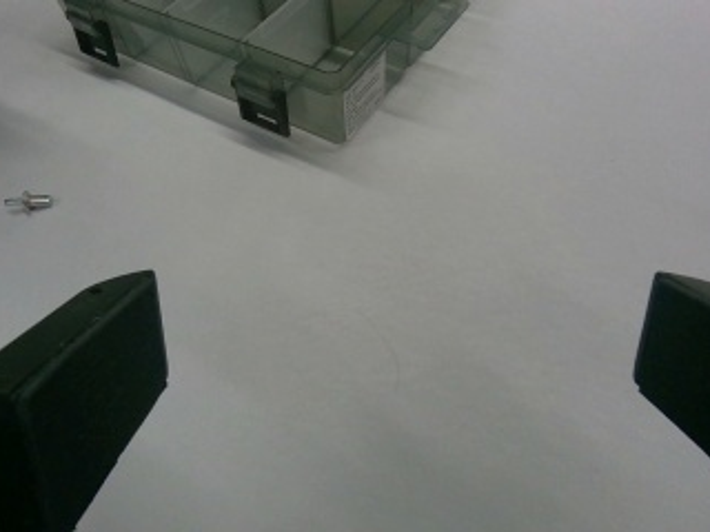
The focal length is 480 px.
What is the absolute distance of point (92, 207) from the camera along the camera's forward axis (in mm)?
221

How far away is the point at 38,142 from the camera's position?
245mm

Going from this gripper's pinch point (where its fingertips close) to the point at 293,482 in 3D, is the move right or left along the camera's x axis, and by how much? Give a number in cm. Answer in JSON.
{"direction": "left", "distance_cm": 2.8}

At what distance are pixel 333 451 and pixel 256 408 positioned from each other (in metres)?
0.031

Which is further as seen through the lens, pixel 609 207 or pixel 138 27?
pixel 138 27

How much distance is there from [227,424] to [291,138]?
0.136 meters

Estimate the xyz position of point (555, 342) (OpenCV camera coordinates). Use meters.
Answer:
(0.073, 0.028, 0.176)

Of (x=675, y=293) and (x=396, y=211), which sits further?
(x=396, y=211)

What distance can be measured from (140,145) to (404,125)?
0.432ft

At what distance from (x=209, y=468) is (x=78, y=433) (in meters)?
0.106

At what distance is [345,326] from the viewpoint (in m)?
0.184

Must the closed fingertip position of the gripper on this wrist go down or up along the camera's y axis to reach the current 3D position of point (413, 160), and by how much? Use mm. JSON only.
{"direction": "up", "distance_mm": 55}

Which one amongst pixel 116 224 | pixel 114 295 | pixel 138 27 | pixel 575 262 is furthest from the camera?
pixel 138 27

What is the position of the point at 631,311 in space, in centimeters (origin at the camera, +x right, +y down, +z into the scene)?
(10.4, 1.7, 18.1)

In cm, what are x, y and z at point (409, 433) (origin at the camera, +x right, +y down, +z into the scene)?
(1.8, 5.7, 16.3)

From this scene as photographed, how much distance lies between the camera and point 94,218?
0.218 m

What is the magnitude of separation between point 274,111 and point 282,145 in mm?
22

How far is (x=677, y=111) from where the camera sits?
0.230 meters

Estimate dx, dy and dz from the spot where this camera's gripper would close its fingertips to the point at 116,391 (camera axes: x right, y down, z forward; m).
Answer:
(-0.046, 0.013, -0.037)

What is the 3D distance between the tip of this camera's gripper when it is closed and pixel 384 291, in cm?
7.9

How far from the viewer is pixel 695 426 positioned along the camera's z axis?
80 mm

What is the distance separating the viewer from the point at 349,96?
20.2 cm

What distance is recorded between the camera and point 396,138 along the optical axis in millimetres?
232

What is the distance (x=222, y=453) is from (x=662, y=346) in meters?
0.136

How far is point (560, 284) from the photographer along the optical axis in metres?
0.188

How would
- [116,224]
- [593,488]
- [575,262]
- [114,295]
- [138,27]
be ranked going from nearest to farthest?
1. [114,295]
2. [593,488]
3. [575,262]
4. [116,224]
5. [138,27]
